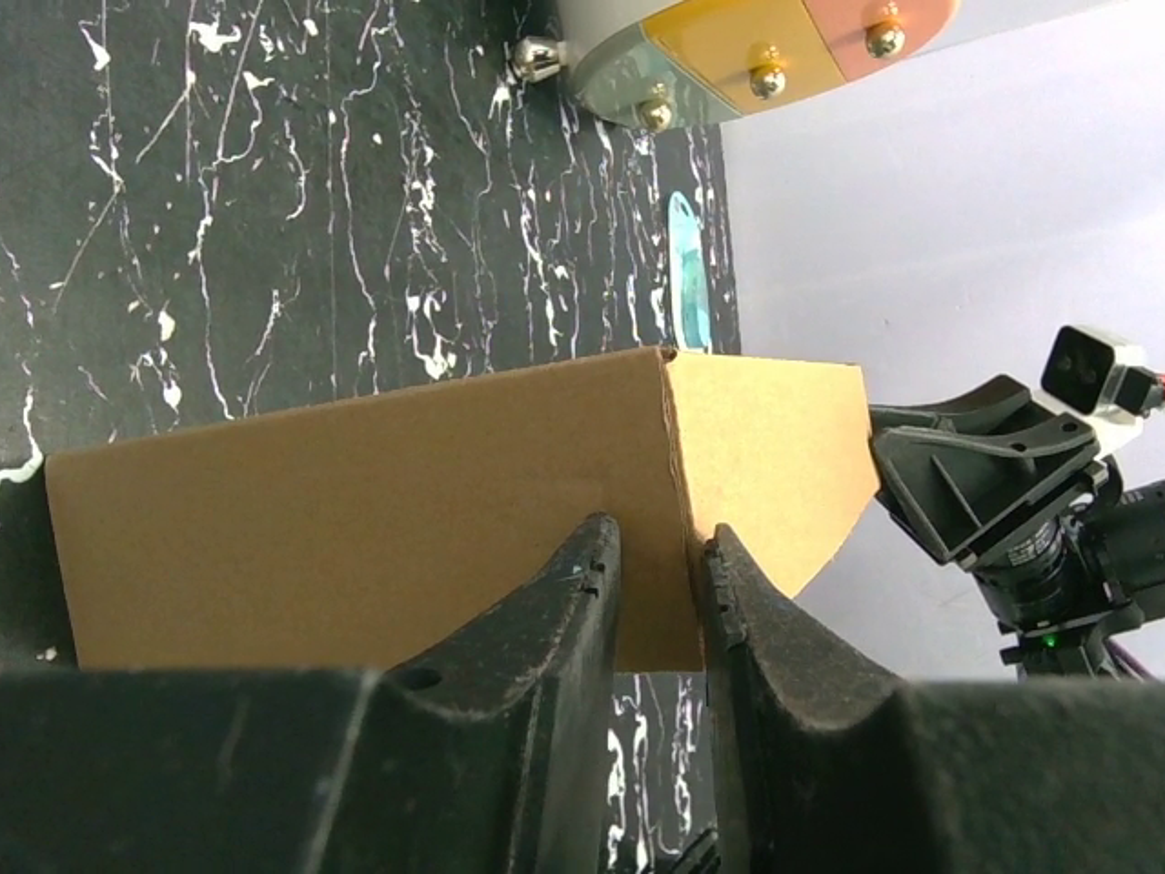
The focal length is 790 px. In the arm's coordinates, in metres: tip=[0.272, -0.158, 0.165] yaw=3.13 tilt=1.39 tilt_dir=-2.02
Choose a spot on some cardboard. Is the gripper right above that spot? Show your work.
Cardboard: at (295, 538)
Spot straight below the gripper: (535, 542)
Offset right in the image ≈ -0.008 m
Offset up in the image ≈ 0.003 m
Image right, in the arm's axes = (cos(yaw), sin(yaw)) = (cos(3.13), sin(3.13)) = (-1.000, 0.012)
Image up, in the arm's axes = (-sin(yaw), cos(yaw)) = (-0.012, -1.000)
Move = offset right × image right + offset up × image up = -0.008 × (-1.000, 0.012) + 0.003 × (-0.012, -1.000) = (0.008, -0.003) m
New position = tip + move = (0.272, -0.158) + (0.008, -0.003) = (0.280, -0.161) m
Distance to move = √(0.008² + (-0.003)²) = 0.009 m
Lined up (within 0.02 m)? 0.009 < 0.02, so yes
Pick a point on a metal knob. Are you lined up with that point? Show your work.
Metal knob: at (880, 44)
Spot straight below the gripper: (535, 542)
Offset right in the image ≈ 0.286 m
Offset up in the image ≈ 0.322 m
Image right, in the arm's axes = (cos(yaw), sin(yaw)) = (cos(3.13), sin(3.13)) = (-1.000, 0.012)
Image up, in the arm's axes = (-sin(yaw), cos(yaw)) = (-0.012, -1.000)
Move = offset right × image right + offset up × image up = 0.286 × (-1.000, 0.012) + 0.322 × (-0.012, -1.000) = (-0.290, -0.319) m
New position = tip + move = (0.272, -0.158) + (-0.290, -0.319) = (-0.018, -0.477) m
Distance to move = √((-0.290)² + (-0.319)²) = 0.431 m
Lined up (within 0.02 m)? 0.431 ≥ 0.02, so no
